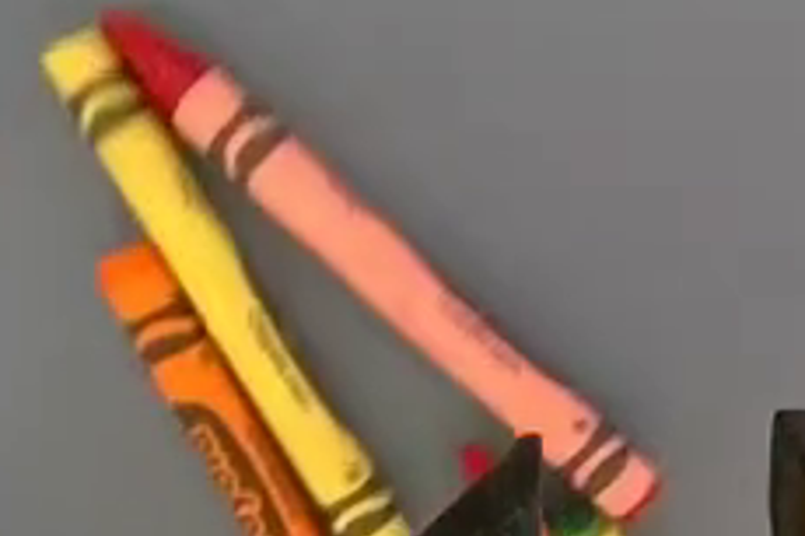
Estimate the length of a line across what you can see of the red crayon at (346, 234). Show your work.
Actual size ≈ 8.9 cm
Endpoints: (107, 16), (642, 505)
Apparent size = √((642 - 107)² + (505 - 16)²) = 725 px
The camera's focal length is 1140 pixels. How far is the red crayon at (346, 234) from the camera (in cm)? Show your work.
Distance = focal length · actual size / apparent size = 1140 · 8.9 / 725 = 14.0 cm
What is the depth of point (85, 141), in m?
0.136
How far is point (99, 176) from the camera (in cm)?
13.8
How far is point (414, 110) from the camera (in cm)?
14.0
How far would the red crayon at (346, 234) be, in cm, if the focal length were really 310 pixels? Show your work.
Distance = focal length · actual size / apparent size = 310 · 8.9 / 725 = 3.8 cm
